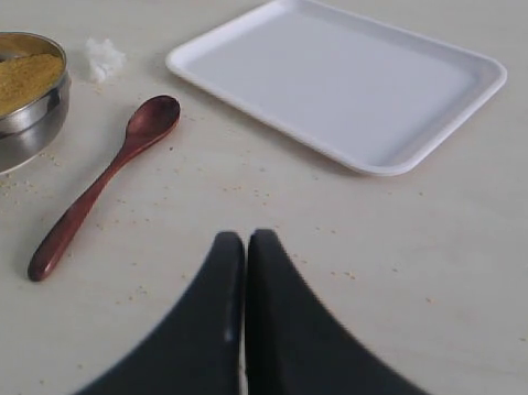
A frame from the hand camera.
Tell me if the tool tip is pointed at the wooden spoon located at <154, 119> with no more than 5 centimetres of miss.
nope

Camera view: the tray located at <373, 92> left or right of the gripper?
right

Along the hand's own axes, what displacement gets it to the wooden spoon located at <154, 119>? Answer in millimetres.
left 72 / down 78 / forward 313

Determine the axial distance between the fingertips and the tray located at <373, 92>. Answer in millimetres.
341

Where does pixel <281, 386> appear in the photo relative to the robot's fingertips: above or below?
below

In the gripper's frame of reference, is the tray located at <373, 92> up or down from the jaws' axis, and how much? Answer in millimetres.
down 65

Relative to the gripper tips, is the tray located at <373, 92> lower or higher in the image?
higher

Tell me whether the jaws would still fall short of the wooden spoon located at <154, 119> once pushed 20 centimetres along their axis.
yep

